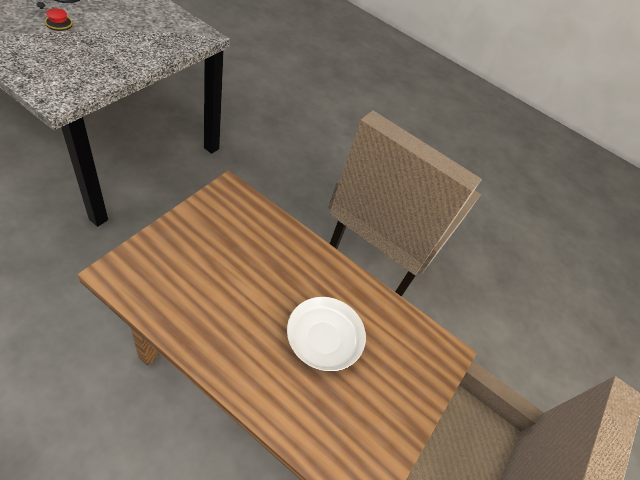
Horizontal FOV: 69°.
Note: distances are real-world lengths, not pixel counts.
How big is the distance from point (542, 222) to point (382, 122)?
1933 millimetres

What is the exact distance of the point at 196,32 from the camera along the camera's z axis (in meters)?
2.372

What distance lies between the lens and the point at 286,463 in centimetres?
131.6

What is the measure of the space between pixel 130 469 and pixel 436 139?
286.9cm

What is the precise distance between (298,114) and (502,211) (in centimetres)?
158.2

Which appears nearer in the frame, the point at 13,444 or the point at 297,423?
the point at 297,423

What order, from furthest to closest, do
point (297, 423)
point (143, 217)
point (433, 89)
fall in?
point (433, 89)
point (143, 217)
point (297, 423)

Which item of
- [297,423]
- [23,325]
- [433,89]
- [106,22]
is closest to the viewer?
[297,423]

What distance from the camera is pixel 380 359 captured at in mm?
1550

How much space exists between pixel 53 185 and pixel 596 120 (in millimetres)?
3997

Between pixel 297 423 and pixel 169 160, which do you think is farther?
pixel 169 160

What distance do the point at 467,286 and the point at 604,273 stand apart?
1.027 m

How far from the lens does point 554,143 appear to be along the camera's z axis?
3.815m

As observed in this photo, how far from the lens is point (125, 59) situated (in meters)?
2.134

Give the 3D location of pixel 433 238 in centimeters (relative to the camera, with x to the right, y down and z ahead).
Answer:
(46.8, -0.6, 193.1)

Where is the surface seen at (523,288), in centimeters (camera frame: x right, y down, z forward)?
(123.1, 29.3, 283.3)

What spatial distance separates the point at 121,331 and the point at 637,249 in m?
3.326

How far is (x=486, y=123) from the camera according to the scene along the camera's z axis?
3.788m

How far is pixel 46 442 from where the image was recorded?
1.859 meters

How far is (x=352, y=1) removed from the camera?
14.838ft

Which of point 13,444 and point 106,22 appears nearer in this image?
point 13,444

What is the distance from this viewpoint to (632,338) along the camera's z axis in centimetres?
277.3

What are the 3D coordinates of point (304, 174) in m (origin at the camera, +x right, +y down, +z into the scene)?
(-0.100, -0.424, 3.031)
